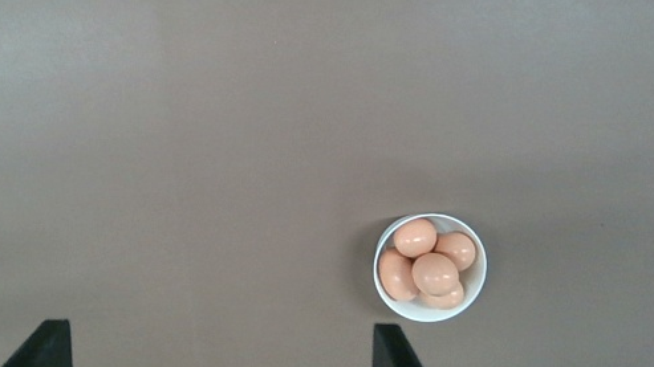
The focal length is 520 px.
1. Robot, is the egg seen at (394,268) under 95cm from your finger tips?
Yep.
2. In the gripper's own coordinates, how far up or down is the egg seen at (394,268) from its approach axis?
11.0cm down.
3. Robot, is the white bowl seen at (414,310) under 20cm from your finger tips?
Nope.
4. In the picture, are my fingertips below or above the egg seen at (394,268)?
Below.
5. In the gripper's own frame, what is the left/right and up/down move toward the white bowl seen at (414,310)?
17.7cm to the right, 15.6cm down.
